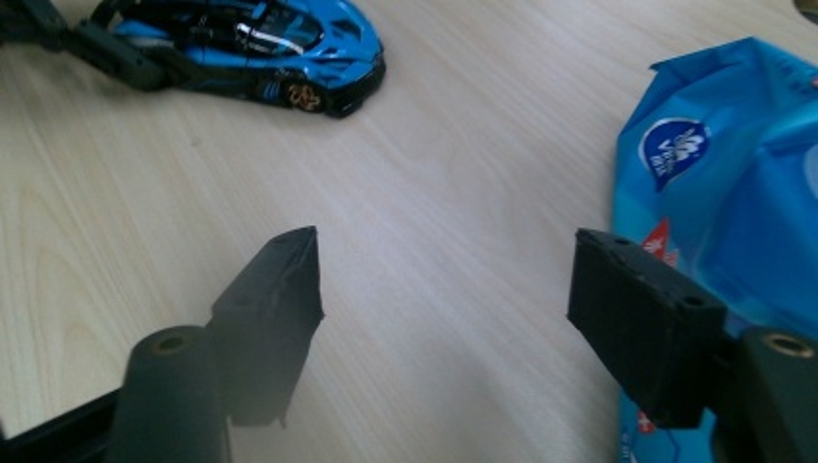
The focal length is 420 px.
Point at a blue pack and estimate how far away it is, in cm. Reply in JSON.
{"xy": [716, 188], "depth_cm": 13.2}
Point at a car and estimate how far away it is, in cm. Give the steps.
Pixel: (288, 53)
Edges: (149, 58), (382, 58)
Span in pixels = 382 - 149 = 233 px
True span ≈ 12.2 cm
Distance = focal length × true span / span in pixels = 420 × 12.2 / 233 = 22.0 cm
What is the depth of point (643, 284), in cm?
7.3
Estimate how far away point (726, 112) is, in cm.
15.5
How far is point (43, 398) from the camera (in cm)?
15.5
